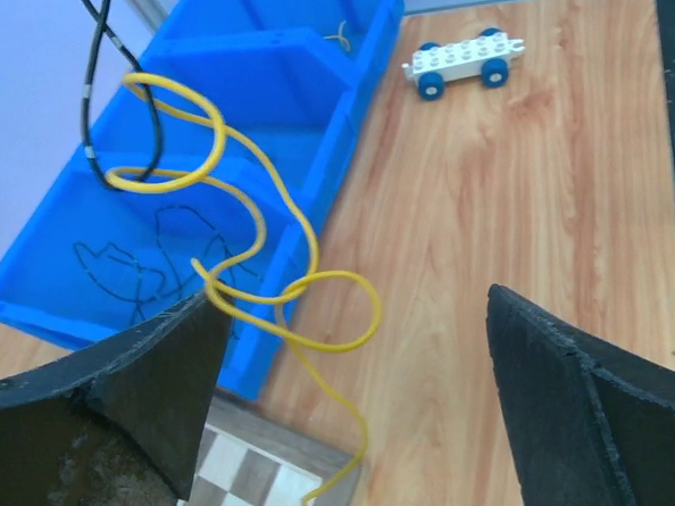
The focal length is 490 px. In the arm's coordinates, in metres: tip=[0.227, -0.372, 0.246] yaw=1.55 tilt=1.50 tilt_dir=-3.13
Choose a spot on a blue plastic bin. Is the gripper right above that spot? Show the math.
Blue plastic bin: pixel (93, 270)
Going straight down, the gripper lands at: (478, 448)
Offset right in the image ≈ -0.345 m
Offset up in the image ≈ 0.175 m
Image right, in the arm's axes = (cos(yaw), sin(yaw)) = (cos(1.55), sin(1.55)) = (0.021, 1.000)
Image up, in the arm's axes = (-sin(yaw), cos(yaw)) = (-1.000, 0.021)
Move = offset right × image right + offset up × image up = -0.345 × (0.021, 1.000) + 0.175 × (-1.000, 0.021) = (-0.182, -0.341) m
Target = tip + move = (0.227, -0.372) + (-0.182, -0.341) = (0.045, -0.713) m
Length of the move = √((-0.182)² + (-0.341)²) = 0.387 m
Lined up (within 0.02 m)? 0.387 ≥ 0.02, so no
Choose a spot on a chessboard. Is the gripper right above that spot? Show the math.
Chessboard: pixel (264, 465)
Going straight down, the gripper lands at: (478, 448)
Offset right in the image ≈ -0.145 m
Offset up in the image ≈ -0.008 m
Image right, in the arm's axes = (cos(yaw), sin(yaw)) = (cos(1.55), sin(1.55)) = (0.021, 1.000)
Image up, in the arm's axes = (-sin(yaw), cos(yaw)) = (-1.000, 0.021)
Move = offset right × image right + offset up × image up = -0.145 × (0.021, 1.000) + (-0.008) × (-1.000, 0.021) = (0.005, -0.145) m
Target = tip + move = (0.227, -0.372) + (0.005, -0.145) = (0.232, -0.517) m
Length of the move = √(0.005² + (-0.145)²) = 0.145 m
Lined up (within 0.02 m)? 0.145 ≥ 0.02, so no
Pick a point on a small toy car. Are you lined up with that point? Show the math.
Small toy car: pixel (482, 56)
Going straight down, the gripper lands at: (478, 448)
Offset right in the image ≈ 0.055 m
Offset up in the image ≈ 0.351 m
Image right, in the arm's axes = (cos(yaw), sin(yaw)) = (cos(1.55), sin(1.55)) = (0.021, 1.000)
Image up, in the arm's axes = (-sin(yaw), cos(yaw)) = (-1.000, 0.021)
Move = offset right × image right + offset up × image up = 0.055 × (0.021, 1.000) + 0.351 × (-1.000, 0.021) = (-0.350, 0.062) m
Target = tip + move = (0.227, -0.372) + (-0.350, 0.062) = (-0.123, -0.310) m
Length of the move = √((-0.350)² + 0.062²) = 0.355 m
Lined up (within 0.02 m)? 0.355 ≥ 0.02, so no
